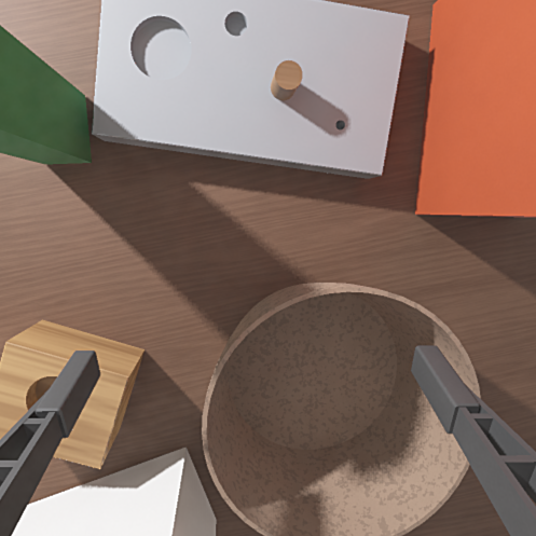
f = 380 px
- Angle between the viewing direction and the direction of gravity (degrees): 11°
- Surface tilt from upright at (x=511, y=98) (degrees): 0°
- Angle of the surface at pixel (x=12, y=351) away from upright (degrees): 89°
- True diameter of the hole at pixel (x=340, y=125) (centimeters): 0.5 centimetres
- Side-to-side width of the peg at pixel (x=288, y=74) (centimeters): 1.3 centimetres
